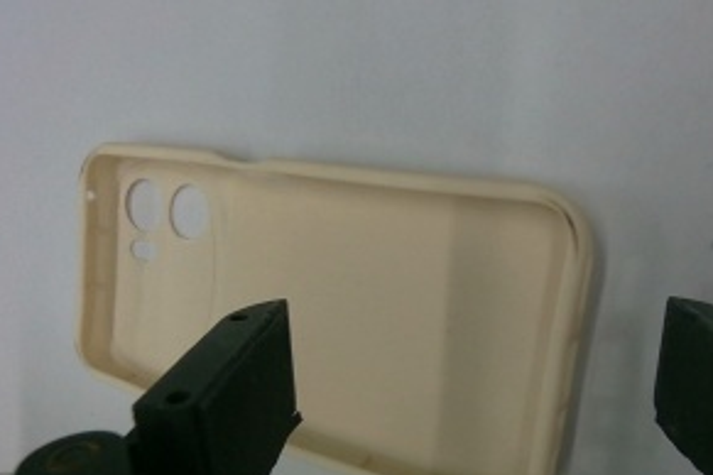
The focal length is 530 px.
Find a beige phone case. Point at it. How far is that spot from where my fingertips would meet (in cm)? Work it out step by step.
Where the fingertips would meet: pixel (478, 329), depth: about 11.4 cm
Beige phone case: pixel (331, 331), depth: about 16.0 cm
Ahead = object depth - fingertip depth = 16.0 - 11.4 = 4.6 cm
Right of the fingertips: about -4.0 cm
Down from the fingertips: about 0.4 cm
Distance = sqrt(ahead^2 + right^2 + down^2) = sqrt(4.6^2 + (-4.0)^2 + 0.4^2) = 6.1 cm
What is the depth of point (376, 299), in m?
0.15
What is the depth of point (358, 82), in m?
0.15
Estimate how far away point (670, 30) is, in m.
0.12
